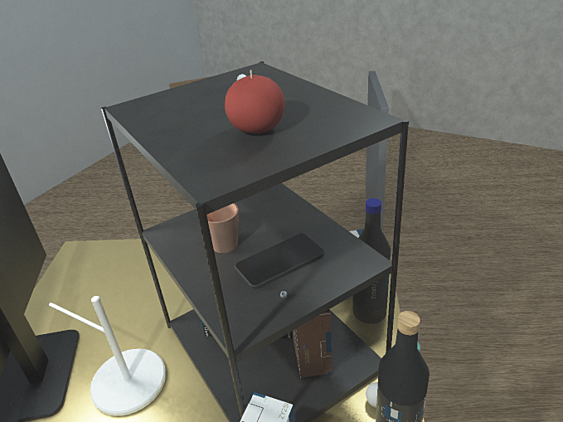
From where the camera stands, is the cup seen at (225, 229) or the bottle seen at (401, 387) closer?
The bottle is closer.
How far away from the viewer does the phone seen at (279, 260) sit?
Roughly 32.5 in.
Going by depth from the camera, is the spot at pixel (36, 317) the nearer one relative to the spot at pixel (12, 342)?
No
The phone seen at (279, 260) from the bottle seen at (401, 387), distance?
Close to 10.9 in.
is the spot at pixel (234, 272) behind the spot at pixel (134, 363) depth-wise
No
How much farther than the spot at pixel (15, 361) is the spot at pixel (468, 389) from the camera?
The spot at pixel (468, 389) sits 32.9 in further back.
